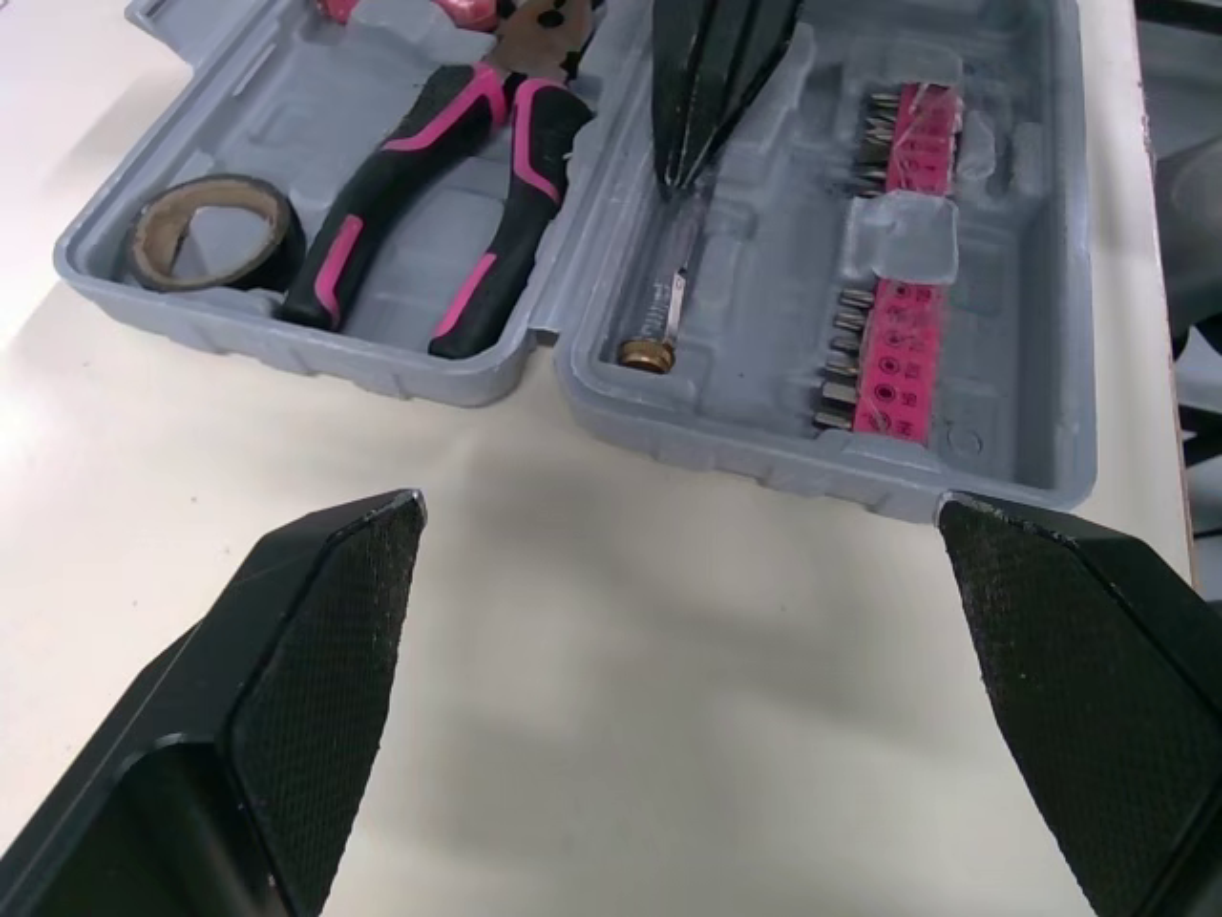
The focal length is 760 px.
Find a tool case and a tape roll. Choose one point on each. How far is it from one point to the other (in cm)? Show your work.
Tool case: at (294, 94), depth ≈ 23.0 cm
Tape roll: at (163, 224), depth ≈ 19.9 cm
Offset across the image ≈ 5.4 cm
Depth offset = 23.0 − 19.9 = 3.1 cm
Distance = √(offset across the image² + depth offset²) = √(5.4² + 3.1²) = 6.2 cm
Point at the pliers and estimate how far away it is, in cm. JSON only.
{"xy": [468, 100], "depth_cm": 21.2}
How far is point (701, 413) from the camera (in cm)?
17.7
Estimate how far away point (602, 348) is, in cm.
17.8
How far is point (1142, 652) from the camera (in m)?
0.06
